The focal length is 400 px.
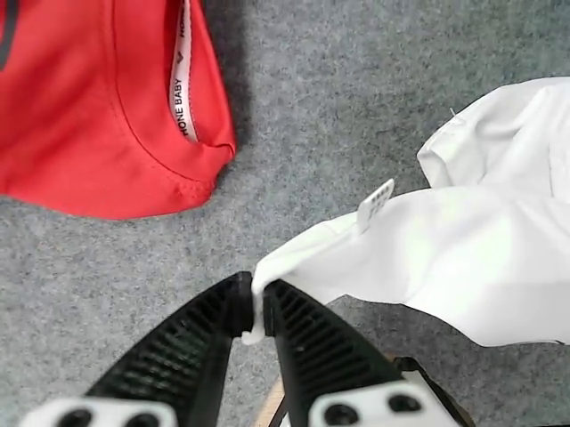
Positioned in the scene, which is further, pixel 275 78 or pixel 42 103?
pixel 275 78

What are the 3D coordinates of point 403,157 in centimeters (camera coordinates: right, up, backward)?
(6.5, 2.7, -20.4)

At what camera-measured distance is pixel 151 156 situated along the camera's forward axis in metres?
0.19

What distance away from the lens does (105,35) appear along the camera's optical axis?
158mm

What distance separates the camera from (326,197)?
21.2 cm

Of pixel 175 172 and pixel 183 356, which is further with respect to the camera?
pixel 175 172

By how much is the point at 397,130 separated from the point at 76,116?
151 millimetres

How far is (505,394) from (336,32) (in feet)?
0.72

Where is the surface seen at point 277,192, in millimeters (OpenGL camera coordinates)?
(2, 9, -213)

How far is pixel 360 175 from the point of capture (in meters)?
0.21

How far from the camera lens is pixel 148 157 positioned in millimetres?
188

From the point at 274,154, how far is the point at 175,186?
5.3cm

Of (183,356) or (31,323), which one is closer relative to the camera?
(183,356)

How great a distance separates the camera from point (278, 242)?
21.9 centimetres

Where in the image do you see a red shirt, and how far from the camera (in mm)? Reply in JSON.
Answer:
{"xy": [90, 98], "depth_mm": 175}

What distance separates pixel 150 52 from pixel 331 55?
8.4 cm

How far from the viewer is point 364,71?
0.643ft

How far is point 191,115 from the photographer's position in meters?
0.19
